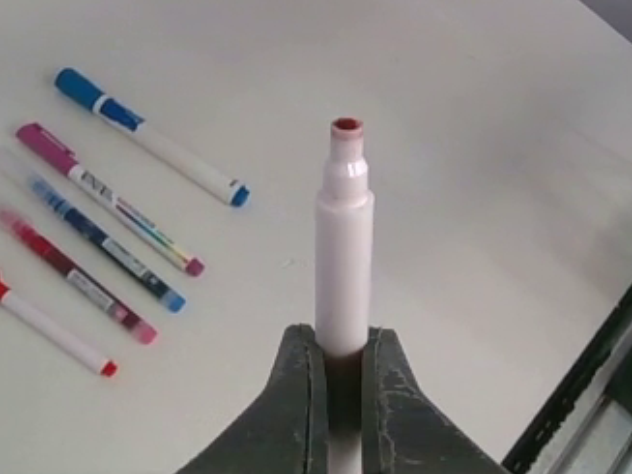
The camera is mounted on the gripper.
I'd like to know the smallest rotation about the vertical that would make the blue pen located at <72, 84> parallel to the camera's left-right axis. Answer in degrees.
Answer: 31 deg
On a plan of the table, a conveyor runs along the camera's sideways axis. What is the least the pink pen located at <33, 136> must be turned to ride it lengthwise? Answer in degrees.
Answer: 36 deg
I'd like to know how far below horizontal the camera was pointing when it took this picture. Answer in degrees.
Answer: 54 deg
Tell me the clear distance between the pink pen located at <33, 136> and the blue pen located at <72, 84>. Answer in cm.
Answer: 3.3 cm
